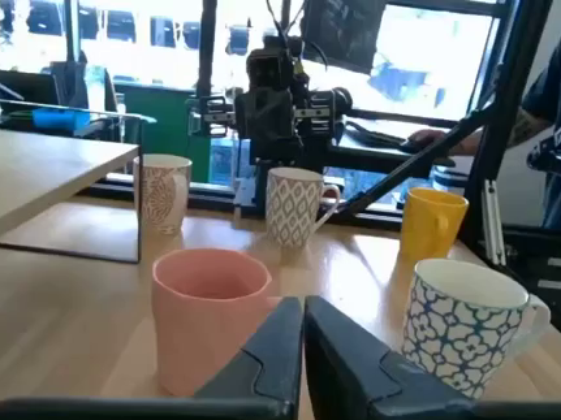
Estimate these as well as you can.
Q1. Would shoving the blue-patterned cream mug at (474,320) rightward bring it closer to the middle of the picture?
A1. No.

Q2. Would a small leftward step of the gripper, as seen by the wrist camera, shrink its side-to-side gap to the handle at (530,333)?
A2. No.

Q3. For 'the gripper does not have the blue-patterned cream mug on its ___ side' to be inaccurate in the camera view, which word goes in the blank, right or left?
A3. Right.

